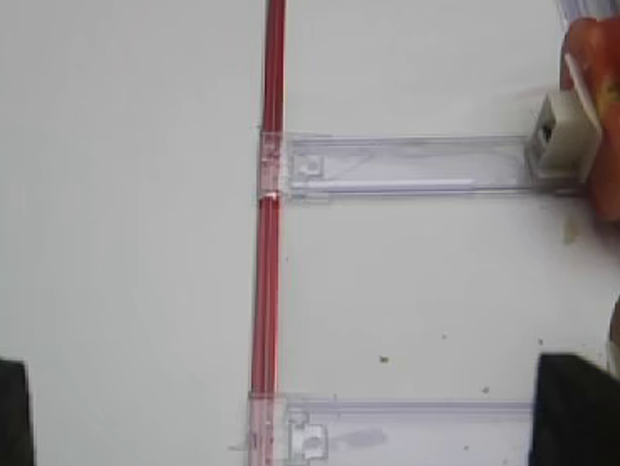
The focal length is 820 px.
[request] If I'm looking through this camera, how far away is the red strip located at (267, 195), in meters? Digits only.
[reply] 0.40
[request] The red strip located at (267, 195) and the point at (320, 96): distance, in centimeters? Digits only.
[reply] 7
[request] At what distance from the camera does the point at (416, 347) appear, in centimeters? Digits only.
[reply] 35
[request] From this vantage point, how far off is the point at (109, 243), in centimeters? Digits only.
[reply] 39
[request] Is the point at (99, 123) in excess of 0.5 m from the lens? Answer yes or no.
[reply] No
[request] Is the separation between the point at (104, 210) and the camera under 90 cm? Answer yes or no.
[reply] Yes
